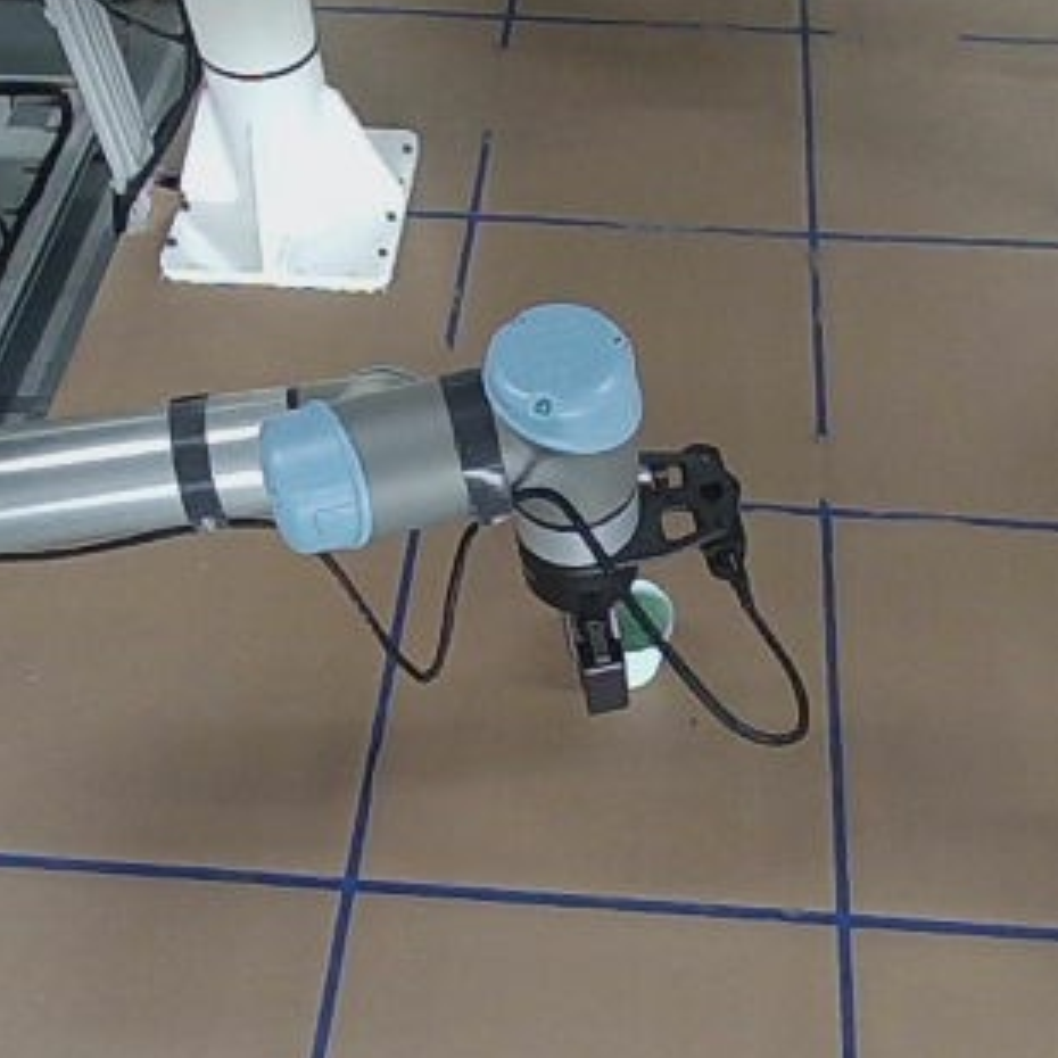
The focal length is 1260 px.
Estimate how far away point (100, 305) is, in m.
1.388
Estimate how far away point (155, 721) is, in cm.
110.5
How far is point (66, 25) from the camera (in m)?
1.277
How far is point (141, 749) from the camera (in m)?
1.090
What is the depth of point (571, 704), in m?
1.115
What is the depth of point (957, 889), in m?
1.021
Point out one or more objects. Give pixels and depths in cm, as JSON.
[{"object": "white mounting column", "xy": [274, 179], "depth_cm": 135.9}]
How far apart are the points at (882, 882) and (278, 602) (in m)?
0.593
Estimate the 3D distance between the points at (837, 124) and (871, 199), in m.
0.142
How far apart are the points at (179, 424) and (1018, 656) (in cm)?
77.4
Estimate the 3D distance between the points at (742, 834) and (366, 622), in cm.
38.9
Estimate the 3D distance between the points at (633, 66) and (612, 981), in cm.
117.1
